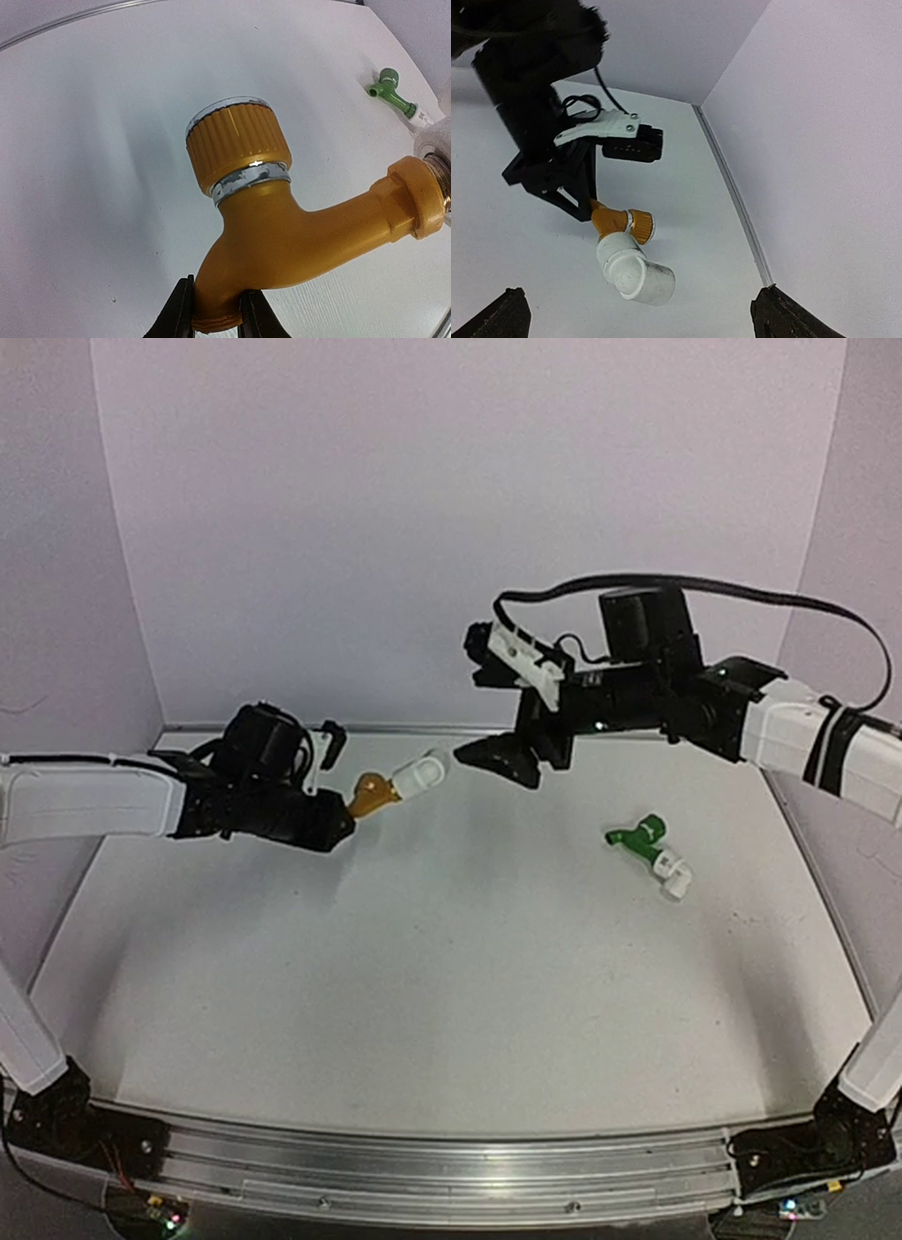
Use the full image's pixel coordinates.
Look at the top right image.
Input: The white elbow pipe fitting near [633, 272]: how far in front of the fingers, along the direction the hand points? Round it.
Output: Around 8 cm.
